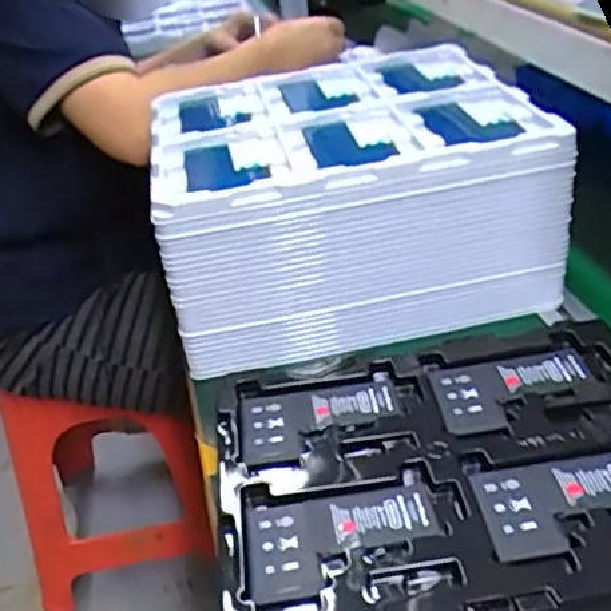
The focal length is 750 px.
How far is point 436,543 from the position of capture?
391 mm

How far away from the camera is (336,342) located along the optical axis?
0.621 m

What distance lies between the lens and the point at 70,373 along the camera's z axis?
3.181 feet

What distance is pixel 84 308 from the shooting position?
97.5 centimetres

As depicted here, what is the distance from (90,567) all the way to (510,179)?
40.24 inches

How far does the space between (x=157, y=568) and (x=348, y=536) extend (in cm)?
98.2

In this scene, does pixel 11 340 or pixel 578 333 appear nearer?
pixel 578 333

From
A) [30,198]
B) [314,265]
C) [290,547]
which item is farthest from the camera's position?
[30,198]

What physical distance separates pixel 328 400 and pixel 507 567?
0.165 m

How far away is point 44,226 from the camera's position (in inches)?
38.65

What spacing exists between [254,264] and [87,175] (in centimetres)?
47.5

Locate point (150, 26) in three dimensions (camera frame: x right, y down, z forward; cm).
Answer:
(-32.5, -58.6, 158.8)

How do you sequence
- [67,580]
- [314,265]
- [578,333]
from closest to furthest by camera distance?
[578,333] < [314,265] < [67,580]

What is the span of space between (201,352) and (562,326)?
0.912ft

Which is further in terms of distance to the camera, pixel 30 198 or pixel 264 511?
pixel 30 198

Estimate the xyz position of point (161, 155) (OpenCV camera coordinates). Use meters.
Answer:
(-0.123, -0.127, 0.641)

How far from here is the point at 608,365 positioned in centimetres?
49.1

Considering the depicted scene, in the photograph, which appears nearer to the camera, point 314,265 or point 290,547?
point 290,547

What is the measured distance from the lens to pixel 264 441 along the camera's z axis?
18.66 inches

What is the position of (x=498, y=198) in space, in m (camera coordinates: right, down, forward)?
(0.147, -0.082, 0.576)

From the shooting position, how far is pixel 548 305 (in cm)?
63.6

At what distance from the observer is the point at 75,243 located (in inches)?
37.08

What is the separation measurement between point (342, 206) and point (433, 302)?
4.72 inches
